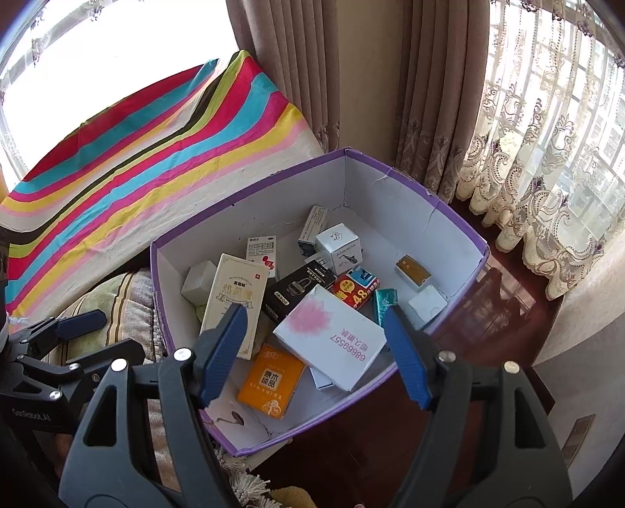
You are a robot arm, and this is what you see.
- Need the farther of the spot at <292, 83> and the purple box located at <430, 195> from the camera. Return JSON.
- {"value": "spot at <292, 83>"}
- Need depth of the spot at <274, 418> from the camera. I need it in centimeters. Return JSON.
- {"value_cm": 21.0}
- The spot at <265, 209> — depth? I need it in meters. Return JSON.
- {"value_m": 0.313}
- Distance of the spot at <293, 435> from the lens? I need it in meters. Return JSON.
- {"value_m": 0.118}
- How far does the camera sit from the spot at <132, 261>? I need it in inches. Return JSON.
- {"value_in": 9.1}
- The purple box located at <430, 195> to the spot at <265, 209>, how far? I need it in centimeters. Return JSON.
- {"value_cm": 20.9}
